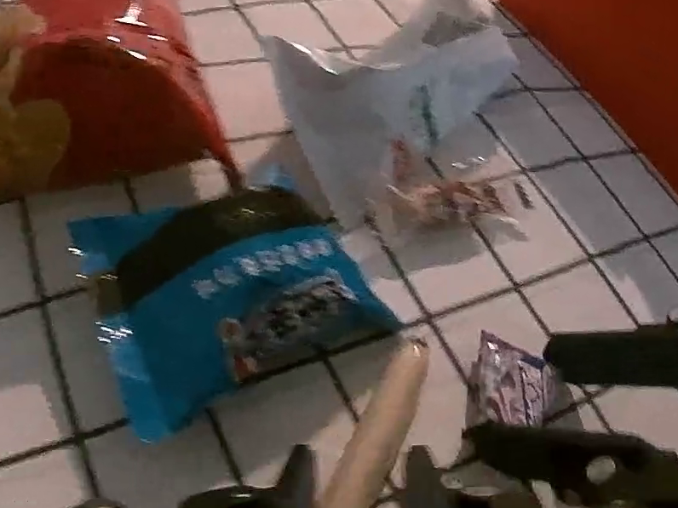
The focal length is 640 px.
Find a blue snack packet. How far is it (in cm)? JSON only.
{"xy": [211, 293], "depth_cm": 15.7}
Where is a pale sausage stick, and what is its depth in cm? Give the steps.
Location: (363, 470)
Edges: (338, 462), (384, 485)
Span in the image = sqrt((384 - 338)^2 + (485 - 462)^2) = 51 px
Actual span ≈ 1.3 cm
Distance = focal length * actual span / span in the image = 640 * 1.3 / 51 = 16.3 cm
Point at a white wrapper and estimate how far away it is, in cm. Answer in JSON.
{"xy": [424, 82], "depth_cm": 22.3}
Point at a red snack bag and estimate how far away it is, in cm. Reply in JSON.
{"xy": [83, 82], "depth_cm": 16.8}
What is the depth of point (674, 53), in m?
0.252
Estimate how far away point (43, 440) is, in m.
0.158
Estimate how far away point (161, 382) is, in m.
0.153
